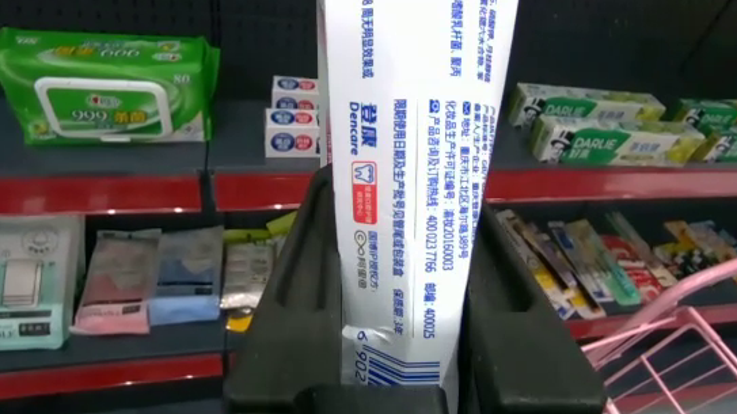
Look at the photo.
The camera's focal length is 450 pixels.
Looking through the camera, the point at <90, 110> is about 441 mm away.
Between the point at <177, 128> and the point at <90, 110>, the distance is 85 mm.
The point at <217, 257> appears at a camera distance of 856 mm.
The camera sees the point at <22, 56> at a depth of 400 mm.
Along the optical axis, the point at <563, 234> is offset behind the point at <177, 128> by 593 mm.
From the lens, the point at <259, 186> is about 496 mm away.
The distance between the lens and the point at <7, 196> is 439 mm.
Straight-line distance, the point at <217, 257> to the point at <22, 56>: 516 mm.
